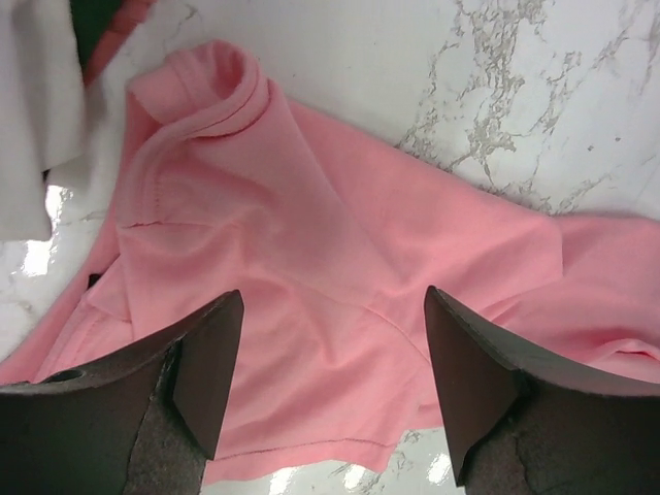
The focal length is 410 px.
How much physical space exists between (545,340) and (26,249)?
1.020 feet

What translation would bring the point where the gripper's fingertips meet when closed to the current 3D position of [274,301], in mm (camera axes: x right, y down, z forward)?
(-27, 6, 39)

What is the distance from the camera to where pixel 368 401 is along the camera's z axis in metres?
0.254

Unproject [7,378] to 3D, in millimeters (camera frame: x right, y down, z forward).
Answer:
(-139, 55, 169)

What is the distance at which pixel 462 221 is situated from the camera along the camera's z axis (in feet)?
0.687

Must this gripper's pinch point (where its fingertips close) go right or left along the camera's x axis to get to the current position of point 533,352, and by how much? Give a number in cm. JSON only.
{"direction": "right", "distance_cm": 4.5}

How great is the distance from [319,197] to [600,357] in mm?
278

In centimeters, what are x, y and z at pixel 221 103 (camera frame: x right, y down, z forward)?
(-3.5, -4.5, 12.5)

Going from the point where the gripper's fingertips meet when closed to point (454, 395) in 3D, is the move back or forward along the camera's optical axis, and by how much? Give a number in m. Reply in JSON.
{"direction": "back", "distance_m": 0.037}

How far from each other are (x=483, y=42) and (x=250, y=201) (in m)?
0.133

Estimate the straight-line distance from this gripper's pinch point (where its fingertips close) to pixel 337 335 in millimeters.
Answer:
63

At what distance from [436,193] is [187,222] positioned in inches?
4.59

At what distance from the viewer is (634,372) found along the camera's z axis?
353 mm

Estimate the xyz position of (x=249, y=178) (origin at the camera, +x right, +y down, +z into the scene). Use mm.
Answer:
(-31, -26, 147)

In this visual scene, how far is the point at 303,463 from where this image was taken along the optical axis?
0.261 metres

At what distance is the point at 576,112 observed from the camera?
22.6 centimetres

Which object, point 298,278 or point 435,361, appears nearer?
point 435,361

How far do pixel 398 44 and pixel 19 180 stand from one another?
0.148 m

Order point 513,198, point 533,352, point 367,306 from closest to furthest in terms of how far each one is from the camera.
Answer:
point 533,352, point 367,306, point 513,198

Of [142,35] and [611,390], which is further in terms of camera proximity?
[142,35]

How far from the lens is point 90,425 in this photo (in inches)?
2.27

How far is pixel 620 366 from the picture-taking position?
1.115 feet

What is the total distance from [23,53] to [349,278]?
0.432 feet

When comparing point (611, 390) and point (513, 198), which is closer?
point (611, 390)

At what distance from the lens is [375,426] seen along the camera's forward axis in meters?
0.261

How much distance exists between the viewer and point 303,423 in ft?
0.794

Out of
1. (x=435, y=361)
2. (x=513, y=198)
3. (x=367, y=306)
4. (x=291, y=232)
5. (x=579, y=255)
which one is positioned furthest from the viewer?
(x=579, y=255)
